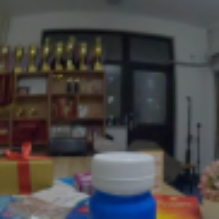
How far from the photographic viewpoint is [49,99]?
2.983 metres

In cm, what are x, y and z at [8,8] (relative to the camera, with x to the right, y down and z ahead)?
(-170.6, -186.0, 298.4)

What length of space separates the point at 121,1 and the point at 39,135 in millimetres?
2546

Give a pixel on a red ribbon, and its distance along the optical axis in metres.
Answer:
(25, 172), 0.631 metres

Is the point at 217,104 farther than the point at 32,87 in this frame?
Yes

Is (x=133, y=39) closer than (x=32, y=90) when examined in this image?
No

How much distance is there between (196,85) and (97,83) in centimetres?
189.4

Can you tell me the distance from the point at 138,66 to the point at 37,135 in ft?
6.790

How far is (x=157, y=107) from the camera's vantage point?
3.697 metres

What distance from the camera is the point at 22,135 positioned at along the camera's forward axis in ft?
9.902

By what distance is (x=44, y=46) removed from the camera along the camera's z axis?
3269 mm

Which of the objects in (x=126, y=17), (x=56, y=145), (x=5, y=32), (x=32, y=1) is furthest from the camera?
(x=126, y=17)

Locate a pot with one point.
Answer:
(217,215)

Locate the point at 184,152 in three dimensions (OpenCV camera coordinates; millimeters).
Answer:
(1384, 762, 3673)

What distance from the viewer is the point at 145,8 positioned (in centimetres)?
339.1

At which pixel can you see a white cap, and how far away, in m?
(123, 174), 0.090 m

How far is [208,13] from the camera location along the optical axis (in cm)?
319.7

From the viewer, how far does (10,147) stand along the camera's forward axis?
295.8 centimetres

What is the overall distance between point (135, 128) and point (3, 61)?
8.343 ft

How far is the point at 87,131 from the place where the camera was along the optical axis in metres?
3.255
